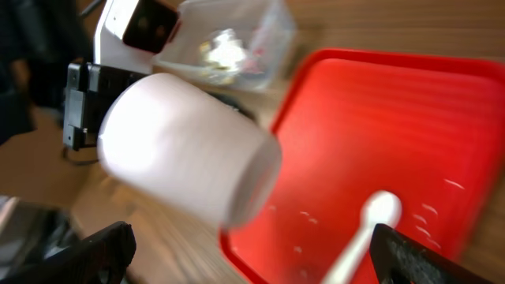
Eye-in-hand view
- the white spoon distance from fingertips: 289 mm
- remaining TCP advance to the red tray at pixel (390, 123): 269 mm
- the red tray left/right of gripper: Right
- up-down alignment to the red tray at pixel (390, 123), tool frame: 56 mm down
